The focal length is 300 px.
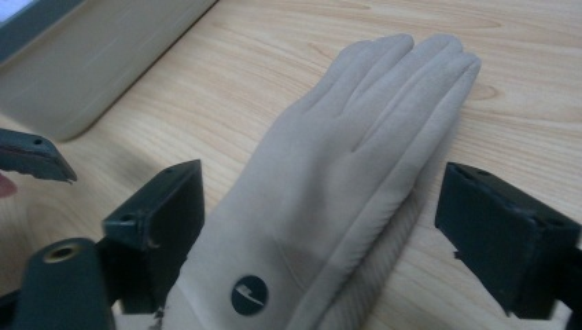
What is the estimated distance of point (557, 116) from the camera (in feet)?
0.532

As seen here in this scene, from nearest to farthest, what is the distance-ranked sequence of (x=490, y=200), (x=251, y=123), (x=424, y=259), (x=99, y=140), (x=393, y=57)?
(x=490, y=200), (x=424, y=259), (x=393, y=57), (x=251, y=123), (x=99, y=140)

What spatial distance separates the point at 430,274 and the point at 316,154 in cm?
7.6

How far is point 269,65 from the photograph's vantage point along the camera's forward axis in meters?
0.242

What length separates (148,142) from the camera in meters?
0.227

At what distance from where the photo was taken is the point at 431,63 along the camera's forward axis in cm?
15.4

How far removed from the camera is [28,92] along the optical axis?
0.209 meters

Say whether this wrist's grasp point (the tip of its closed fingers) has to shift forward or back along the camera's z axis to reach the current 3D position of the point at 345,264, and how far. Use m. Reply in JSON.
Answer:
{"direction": "forward", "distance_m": 0.020}

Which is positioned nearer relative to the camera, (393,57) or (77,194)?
(393,57)

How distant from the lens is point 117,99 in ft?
0.873

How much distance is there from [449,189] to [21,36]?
0.260 metres

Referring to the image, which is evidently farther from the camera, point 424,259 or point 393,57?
point 393,57

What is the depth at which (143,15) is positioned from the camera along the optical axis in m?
0.254

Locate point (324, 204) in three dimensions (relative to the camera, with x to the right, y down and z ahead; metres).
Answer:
(0.016, 0.019, 0.141)

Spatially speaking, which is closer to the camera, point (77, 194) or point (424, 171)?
point (424, 171)

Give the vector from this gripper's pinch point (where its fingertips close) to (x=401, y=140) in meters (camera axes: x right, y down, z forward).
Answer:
(0.043, -0.018, 0.028)

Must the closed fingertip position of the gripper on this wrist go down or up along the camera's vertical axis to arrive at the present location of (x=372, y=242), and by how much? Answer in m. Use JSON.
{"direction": "down", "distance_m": 0.030}

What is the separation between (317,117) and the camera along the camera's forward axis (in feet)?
0.520

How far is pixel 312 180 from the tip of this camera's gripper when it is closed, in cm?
3.3

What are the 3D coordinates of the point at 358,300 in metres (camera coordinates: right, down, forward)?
(0.030, 0.060, 0.132)

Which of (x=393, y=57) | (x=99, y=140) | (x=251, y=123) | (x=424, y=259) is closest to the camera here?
(x=424, y=259)

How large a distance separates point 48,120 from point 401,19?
286mm

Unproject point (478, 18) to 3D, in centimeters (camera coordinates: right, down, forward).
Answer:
(13.7, -10.6, 21.5)

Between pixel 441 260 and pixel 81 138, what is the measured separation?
278mm

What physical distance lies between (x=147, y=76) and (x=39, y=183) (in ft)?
0.405

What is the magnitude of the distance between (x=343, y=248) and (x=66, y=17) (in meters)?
0.240

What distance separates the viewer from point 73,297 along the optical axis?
0.160 feet
